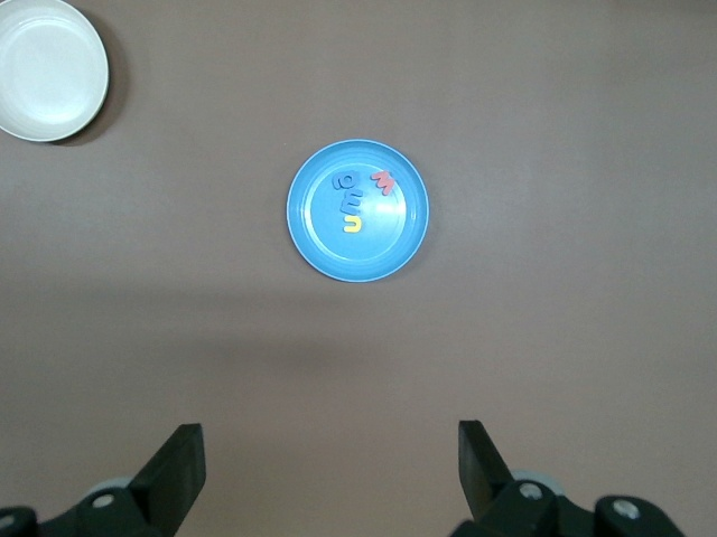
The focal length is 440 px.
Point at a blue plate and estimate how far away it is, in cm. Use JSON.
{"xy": [325, 246], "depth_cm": 62.3}
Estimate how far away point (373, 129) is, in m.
0.618
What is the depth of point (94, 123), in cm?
63.1
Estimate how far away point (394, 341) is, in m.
0.635
